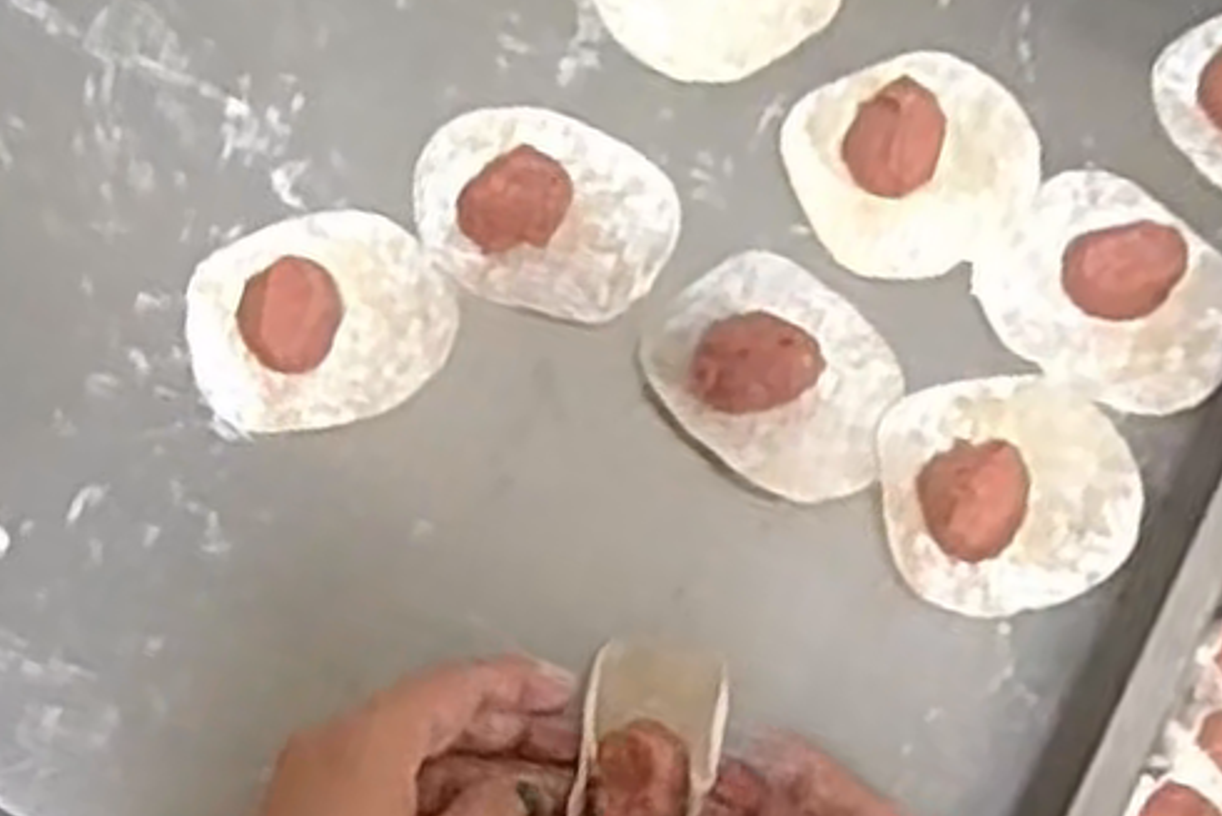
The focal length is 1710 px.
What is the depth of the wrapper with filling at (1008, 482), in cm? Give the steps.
Opposite edges: (873, 487), (1145, 487)
Actual size: about 8.6 cm
Size in pixels = 1145 - 873 = 272 px
Distance = focal length * actual size / size in pixels = 1710 * 8.6 / 272 = 54.1 cm
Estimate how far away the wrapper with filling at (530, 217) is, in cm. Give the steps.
Opposite edges: (413, 217), (682, 217)
Actual size: about 8.8 cm
Size in pixels = 682 - 413 = 269 px
Distance = focal length * actual size / size in pixels = 1710 * 8.8 / 269 = 55.9 cm
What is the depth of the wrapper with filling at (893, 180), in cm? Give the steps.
Opposite edges: (781, 166), (1041, 166)
Actual size: about 8.8 cm
Size in pixels = 1041 - 781 = 260 px
Distance = focal length * actual size / size in pixels = 1710 * 8.8 / 260 = 57.9 cm
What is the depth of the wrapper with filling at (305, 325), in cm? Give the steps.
Opposite edges: (184, 323), (459, 323)
Actual size: about 8.8 cm
Size in pixels = 459 - 184 = 275 px
Distance = focal length * actual size / size in pixels = 1710 * 8.8 / 275 = 54.7 cm
